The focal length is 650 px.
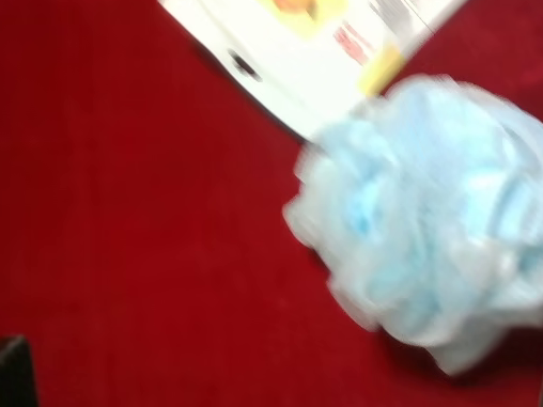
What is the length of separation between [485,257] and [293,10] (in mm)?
233

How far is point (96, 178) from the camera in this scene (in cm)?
39.7

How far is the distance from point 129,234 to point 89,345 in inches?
2.66

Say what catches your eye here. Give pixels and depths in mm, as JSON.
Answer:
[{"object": "white printed packet", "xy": [327, 20], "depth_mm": 430}]

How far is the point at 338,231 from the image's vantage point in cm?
30.1

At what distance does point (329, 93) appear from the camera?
41.7 cm

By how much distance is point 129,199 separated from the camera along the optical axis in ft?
1.285

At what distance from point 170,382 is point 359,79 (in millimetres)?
223

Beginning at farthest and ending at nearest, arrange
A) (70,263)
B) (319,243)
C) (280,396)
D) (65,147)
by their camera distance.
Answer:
(65,147) → (70,263) → (280,396) → (319,243)

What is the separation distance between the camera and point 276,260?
376mm

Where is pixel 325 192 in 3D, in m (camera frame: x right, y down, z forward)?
(0.026, -0.005, 0.316)

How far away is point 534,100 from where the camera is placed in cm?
42.5

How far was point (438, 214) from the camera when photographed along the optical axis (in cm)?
27.4

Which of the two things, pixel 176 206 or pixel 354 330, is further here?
pixel 176 206

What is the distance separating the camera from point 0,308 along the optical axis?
1.188 ft

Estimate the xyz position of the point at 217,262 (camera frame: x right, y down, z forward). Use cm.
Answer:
(-3.1, 3.4, 37.5)

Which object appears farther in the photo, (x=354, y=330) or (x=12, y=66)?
(x=12, y=66)

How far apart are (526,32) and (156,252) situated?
0.290 m
